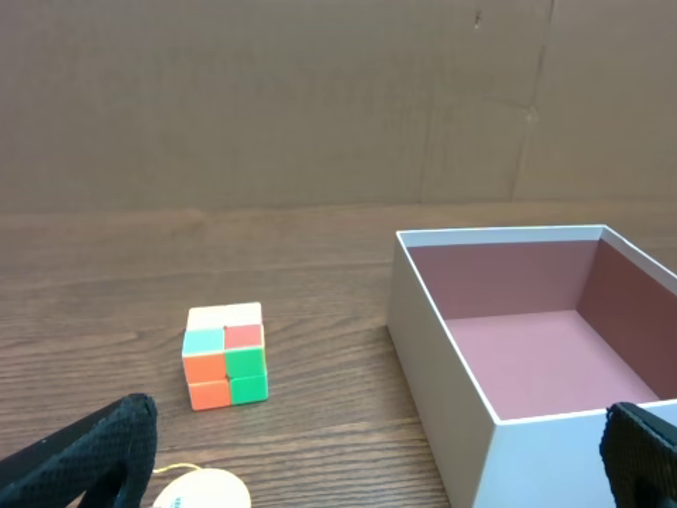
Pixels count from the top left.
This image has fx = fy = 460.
Q1. I'd like to know the width of the cube at (222, 354).
1. 4.9 cm 2. 7.5 cm
A1. 1

Q2. Given the box at (547, 326) and the cube at (222, 354), return the one farther from the camera.
1. the cube 2. the box
A2. 2

Q3. How far is the box at (547, 326) located from the cube at (222, 354)?
1. 18.2 cm 2. 28.2 cm
A3. 2

